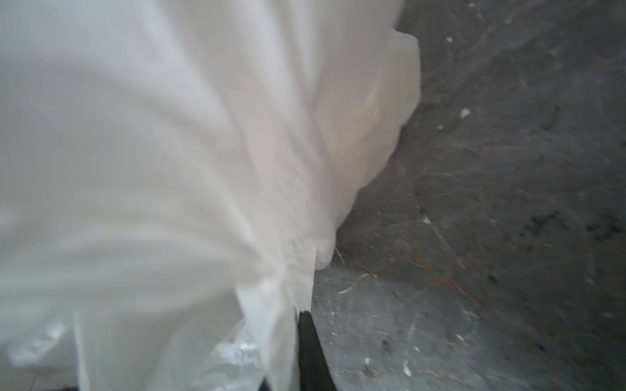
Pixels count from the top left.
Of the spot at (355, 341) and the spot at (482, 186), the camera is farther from the spot at (355, 341).
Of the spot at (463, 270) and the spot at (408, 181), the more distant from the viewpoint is the spot at (408, 181).
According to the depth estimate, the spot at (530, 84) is 13.7cm from the camera.
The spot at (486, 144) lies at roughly 14.5cm from the camera.
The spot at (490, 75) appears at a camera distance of 15.4cm.
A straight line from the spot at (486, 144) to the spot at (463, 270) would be 7.9cm long.
